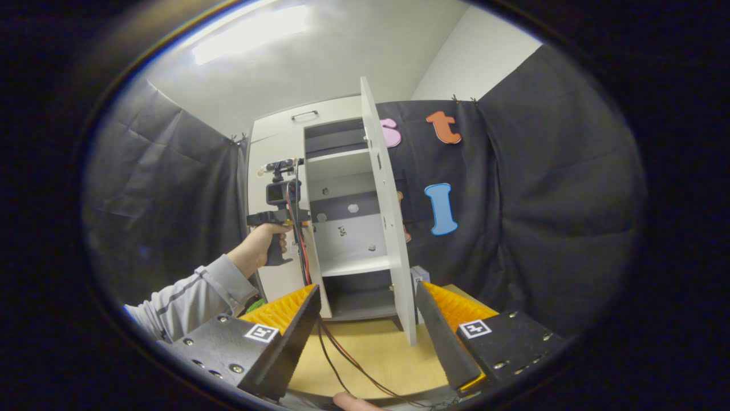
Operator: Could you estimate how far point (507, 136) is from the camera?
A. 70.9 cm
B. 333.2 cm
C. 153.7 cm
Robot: A.
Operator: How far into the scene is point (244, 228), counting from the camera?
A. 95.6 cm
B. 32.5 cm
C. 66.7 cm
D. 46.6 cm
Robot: A.
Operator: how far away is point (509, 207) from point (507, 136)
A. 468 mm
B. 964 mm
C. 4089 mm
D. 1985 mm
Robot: A.
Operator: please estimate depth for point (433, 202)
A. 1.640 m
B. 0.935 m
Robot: B.
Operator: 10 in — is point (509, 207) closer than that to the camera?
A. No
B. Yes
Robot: A.
